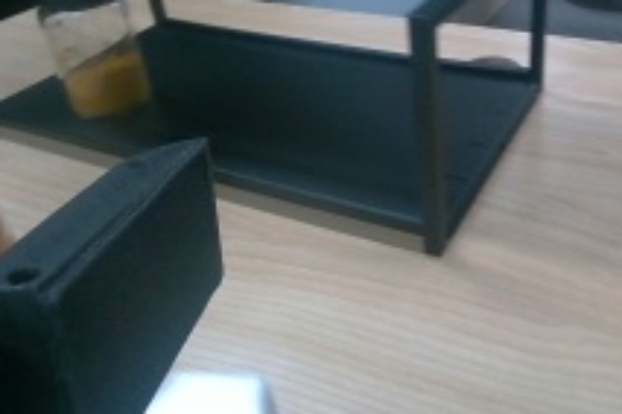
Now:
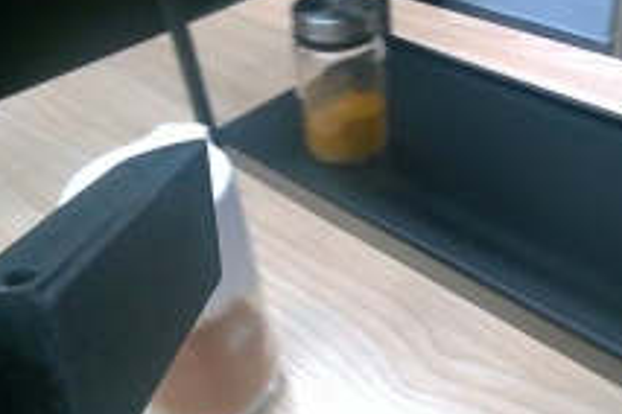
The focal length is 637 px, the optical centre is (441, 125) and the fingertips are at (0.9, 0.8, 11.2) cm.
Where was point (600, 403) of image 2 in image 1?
[317, 245]
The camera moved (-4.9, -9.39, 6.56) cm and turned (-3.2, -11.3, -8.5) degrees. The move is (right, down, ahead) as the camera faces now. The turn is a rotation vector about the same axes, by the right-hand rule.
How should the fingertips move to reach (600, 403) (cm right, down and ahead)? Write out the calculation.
Same point in image 1: (317, 245)
Lens distortion: small
Without the rotation = (317, 245) rotated by (3.2, 11.3, 8.5) degrees = (431, 197)
Disparity in y = 197 − 403 = -206 px
Pixels from centre = 197 − 125 = 72 px
Depth = (focal length × move down − pixels from centre × move ahead) ÷ disparity = (637 × (-9.39) − 72 × 6.56) ÷ (-206) = (-5981.43 − 472.32) ÷ (-206) = -6453.75 ÷ (-206) = 31.3 cm
Right of the camera = (x − centre x) × depth ÷ focal length = (600 − 441) × 31.3 ÷ 637 = 7.8 cm
Down from the camera = (y − centre y) × depth ÷ focal length = (403 − 125) × 31.3 ÷ 637 = 13.7 cm
Offset = (right, down, depth) − fingertips = (7.8, 13.7, 31.3) − (0.9, 0.8, 11.2) = (6.9, 12.9, 20.1) cm
Is that point where the fingertips would close? no
